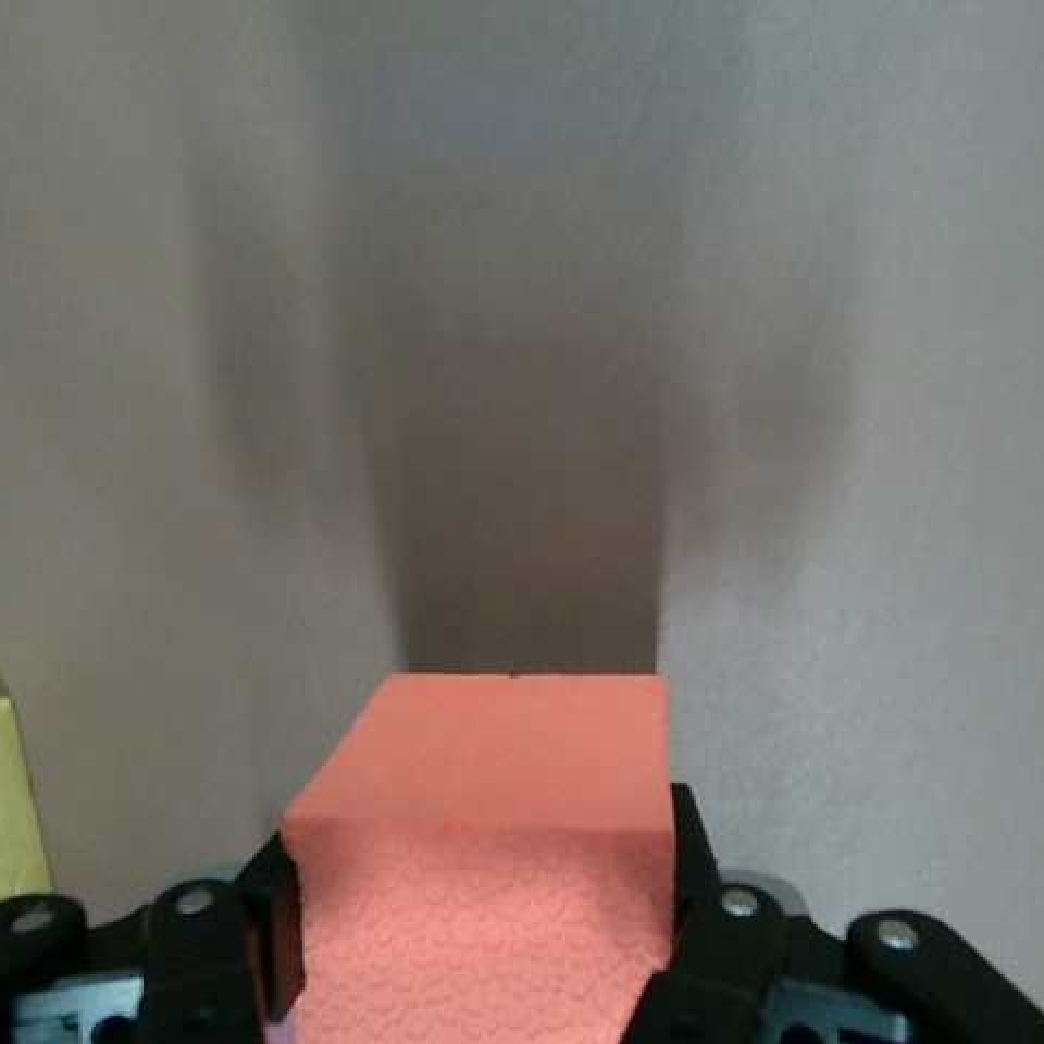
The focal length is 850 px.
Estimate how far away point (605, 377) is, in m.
0.19
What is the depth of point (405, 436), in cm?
19.9
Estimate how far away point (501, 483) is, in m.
0.20
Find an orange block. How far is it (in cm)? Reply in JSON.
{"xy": [477, 842], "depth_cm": 12.0}
